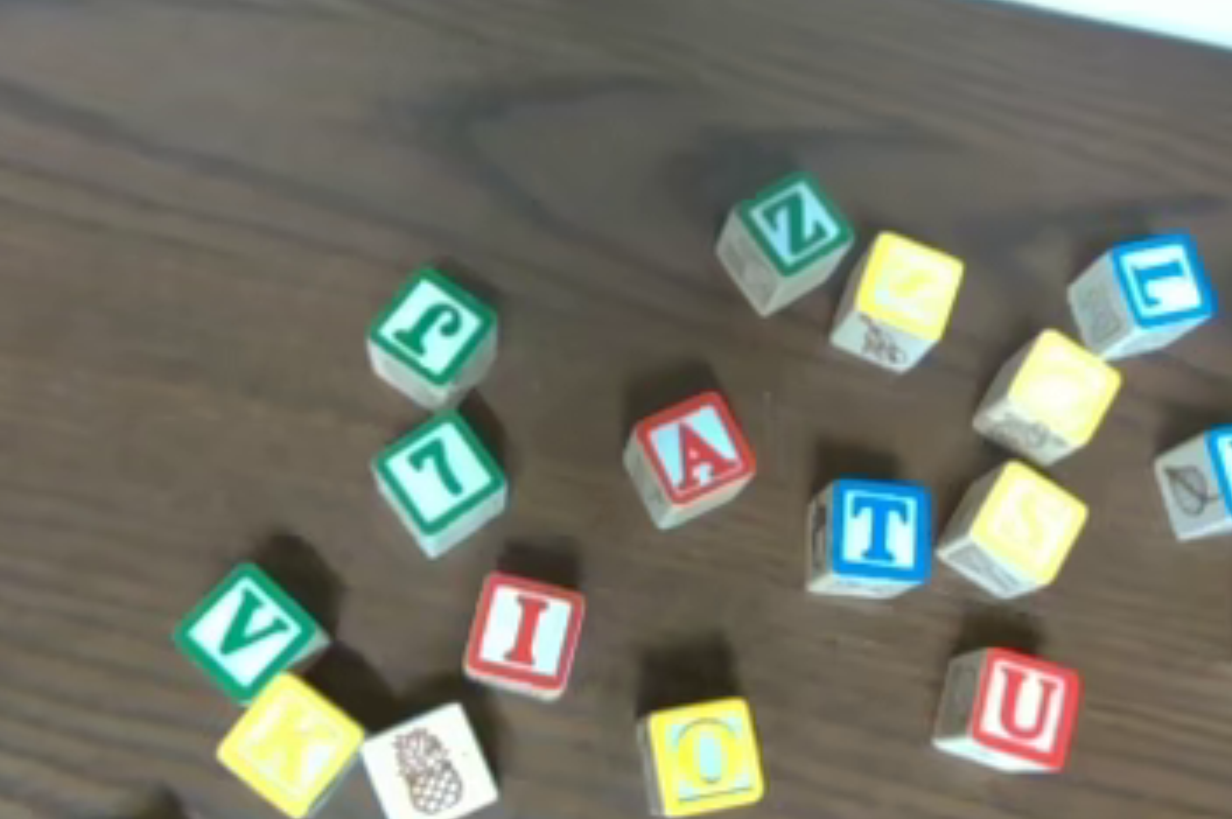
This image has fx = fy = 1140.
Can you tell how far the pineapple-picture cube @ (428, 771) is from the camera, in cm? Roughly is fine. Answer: roughly 32 centimetres
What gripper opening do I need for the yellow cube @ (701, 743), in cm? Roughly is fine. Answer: roughly 3 centimetres
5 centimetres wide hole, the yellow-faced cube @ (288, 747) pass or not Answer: yes
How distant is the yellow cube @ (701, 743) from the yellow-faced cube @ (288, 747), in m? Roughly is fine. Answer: roughly 0.12 metres
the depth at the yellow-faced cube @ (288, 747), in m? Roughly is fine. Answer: roughly 0.32 metres
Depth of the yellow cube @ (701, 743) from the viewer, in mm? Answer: roughly 329 millimetres
